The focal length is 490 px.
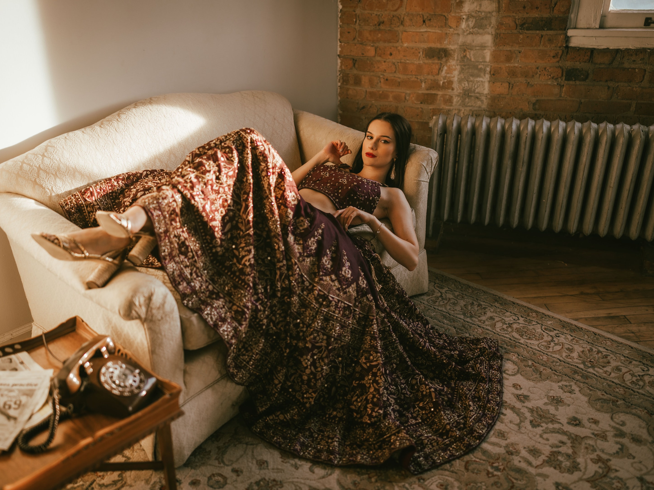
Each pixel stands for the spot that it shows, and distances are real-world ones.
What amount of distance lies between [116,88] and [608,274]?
2571 millimetres

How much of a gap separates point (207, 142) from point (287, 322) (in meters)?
0.85

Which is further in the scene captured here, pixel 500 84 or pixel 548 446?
pixel 500 84

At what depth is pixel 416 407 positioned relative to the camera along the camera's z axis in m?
1.58

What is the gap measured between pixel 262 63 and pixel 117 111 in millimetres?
994

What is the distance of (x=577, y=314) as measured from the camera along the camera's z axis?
2216 millimetres

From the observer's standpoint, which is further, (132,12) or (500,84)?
(500,84)

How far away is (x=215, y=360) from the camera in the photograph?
145 centimetres

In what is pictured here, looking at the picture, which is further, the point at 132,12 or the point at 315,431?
the point at 132,12

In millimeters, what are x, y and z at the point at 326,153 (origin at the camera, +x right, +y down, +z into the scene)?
(-3, -417, 2229)

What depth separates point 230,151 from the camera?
146cm

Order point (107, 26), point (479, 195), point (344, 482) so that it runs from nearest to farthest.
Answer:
point (344, 482) → point (107, 26) → point (479, 195)

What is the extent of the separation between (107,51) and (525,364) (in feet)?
6.75

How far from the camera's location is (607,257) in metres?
2.81

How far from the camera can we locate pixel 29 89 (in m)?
1.77

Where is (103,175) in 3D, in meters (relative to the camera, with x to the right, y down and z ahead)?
(-0.80, -0.25, 1.74)

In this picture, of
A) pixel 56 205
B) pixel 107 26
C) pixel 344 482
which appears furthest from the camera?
pixel 107 26

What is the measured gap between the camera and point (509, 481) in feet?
4.49

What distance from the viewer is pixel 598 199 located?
2587 millimetres

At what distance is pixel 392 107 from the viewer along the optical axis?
3.07 meters

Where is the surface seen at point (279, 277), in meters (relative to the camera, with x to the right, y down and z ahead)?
(-0.14, 0.10, 1.49)

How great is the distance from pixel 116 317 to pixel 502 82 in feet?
7.96

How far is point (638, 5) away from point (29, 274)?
3.08 metres
